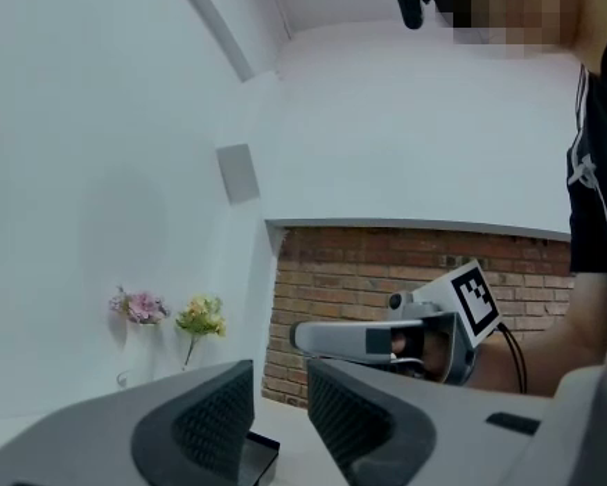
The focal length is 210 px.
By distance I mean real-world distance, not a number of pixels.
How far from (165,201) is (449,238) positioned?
103.7cm

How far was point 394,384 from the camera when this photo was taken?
0.075m

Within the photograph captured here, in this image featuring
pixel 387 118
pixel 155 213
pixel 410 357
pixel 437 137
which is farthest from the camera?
pixel 387 118

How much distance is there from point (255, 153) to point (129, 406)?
2.735 ft

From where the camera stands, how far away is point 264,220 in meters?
0.845

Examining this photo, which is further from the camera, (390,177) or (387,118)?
(387,118)

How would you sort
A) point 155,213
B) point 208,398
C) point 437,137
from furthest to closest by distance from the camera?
point 437,137, point 155,213, point 208,398

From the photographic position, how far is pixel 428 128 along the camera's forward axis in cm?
79.1

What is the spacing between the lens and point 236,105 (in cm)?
81.7

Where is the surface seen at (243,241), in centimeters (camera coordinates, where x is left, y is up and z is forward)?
(22.9, 0.7, 77.3)

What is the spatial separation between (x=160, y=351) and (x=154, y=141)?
0.618 m

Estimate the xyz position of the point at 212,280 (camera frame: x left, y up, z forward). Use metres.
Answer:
(0.337, -0.137, 0.721)

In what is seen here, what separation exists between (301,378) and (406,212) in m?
0.757

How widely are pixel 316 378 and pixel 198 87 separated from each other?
36.30 inches

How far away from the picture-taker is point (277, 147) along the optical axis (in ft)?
3.065

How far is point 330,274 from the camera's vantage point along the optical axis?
86.4 centimetres

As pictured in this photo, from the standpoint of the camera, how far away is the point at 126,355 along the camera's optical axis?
0.337 meters

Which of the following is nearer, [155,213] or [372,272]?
[155,213]

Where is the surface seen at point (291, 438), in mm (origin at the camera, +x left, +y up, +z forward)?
(17, -480, 389)

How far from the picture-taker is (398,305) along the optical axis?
20.6 cm

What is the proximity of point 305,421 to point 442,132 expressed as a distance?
1176mm

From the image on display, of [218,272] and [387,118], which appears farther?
[387,118]

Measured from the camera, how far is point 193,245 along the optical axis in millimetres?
643
